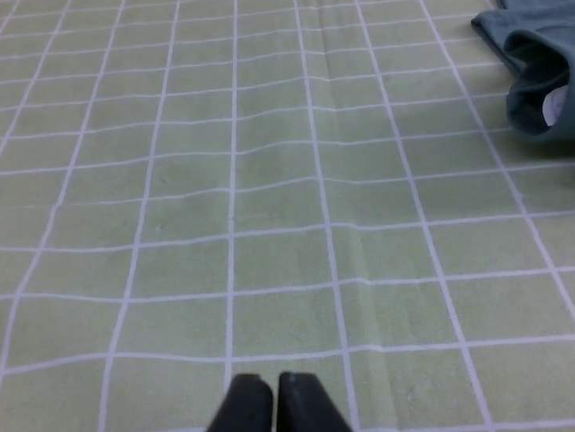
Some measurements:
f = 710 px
**What's the distance to the spot at pixel <529, 148> from the camera position? A rough figure will do.**
It's roughly 39 cm from the lens.

**Quick one: how much further out is the spot at pixel <241, 142> than the spot at pixel <347, 268>? A rough figure will do.**
The spot at pixel <241, 142> sits 9 cm further back.

**Report the depth value at the spot at pixel <126, 156>. A rough figure will do.**
Close to 41 cm.

